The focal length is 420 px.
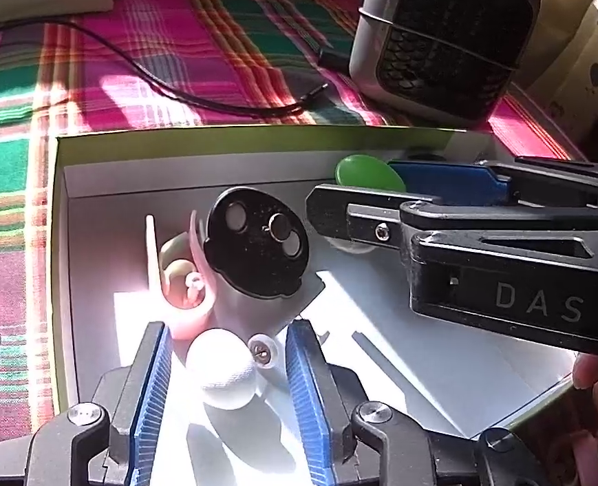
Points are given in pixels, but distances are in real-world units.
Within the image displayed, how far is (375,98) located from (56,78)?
20.8cm

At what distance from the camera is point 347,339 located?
16.5 centimetres

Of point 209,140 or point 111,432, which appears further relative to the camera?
point 209,140

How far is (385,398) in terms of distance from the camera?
0.506ft

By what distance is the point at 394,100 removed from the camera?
0.273m

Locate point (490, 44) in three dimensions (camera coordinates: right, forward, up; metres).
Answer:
(0.132, 0.238, 0.126)

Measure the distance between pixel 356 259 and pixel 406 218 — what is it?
0.244ft

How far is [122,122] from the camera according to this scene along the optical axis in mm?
201

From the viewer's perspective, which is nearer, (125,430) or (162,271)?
(125,430)

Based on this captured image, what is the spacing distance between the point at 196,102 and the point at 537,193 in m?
0.182

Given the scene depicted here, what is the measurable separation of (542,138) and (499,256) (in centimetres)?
35.8

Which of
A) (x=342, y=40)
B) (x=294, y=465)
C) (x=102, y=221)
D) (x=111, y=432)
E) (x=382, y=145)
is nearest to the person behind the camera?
(x=111, y=432)

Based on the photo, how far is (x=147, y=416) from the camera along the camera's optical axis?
0.270ft

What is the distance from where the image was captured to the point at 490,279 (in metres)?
0.084

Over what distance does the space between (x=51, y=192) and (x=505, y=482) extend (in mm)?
147

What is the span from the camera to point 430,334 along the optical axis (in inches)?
7.03

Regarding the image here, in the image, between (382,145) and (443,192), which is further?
(382,145)

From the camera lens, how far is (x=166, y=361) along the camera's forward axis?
0.110 meters

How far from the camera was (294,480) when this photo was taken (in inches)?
4.97

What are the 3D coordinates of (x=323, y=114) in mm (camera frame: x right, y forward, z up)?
(16, 255, 79)

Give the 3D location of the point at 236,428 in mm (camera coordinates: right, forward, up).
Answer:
(-19, 131, -62)

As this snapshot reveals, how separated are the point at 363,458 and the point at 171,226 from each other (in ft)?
0.416

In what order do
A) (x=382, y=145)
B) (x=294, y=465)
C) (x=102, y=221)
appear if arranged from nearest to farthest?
(x=294, y=465) < (x=102, y=221) < (x=382, y=145)
